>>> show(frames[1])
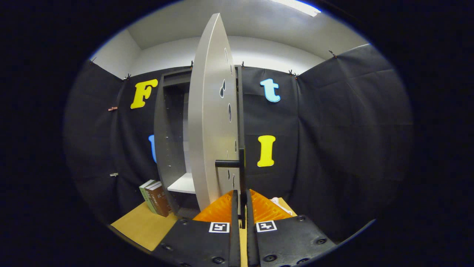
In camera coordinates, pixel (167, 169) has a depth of 290 millimetres.
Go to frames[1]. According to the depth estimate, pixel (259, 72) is 563 millimetres from the camera.
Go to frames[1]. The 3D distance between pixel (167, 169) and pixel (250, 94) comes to 520 millimetres.
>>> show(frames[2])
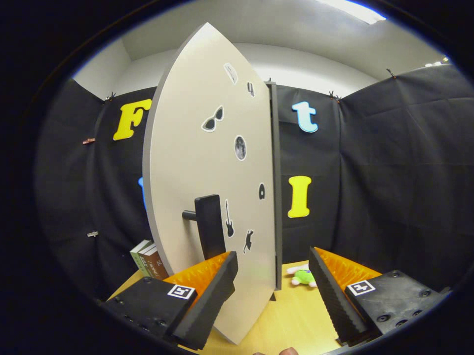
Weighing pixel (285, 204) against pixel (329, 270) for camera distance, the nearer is pixel (329, 270).
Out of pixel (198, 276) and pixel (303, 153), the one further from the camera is pixel (303, 153).
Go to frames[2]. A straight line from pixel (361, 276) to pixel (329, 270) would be 26 millimetres long.
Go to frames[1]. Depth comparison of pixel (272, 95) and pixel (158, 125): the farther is pixel (272, 95).
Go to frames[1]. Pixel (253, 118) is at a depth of 586 millimetres.
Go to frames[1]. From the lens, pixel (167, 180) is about 284 millimetres away.
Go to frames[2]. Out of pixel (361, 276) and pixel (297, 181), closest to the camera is pixel (361, 276).
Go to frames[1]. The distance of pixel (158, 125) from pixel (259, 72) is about 573 millimetres.
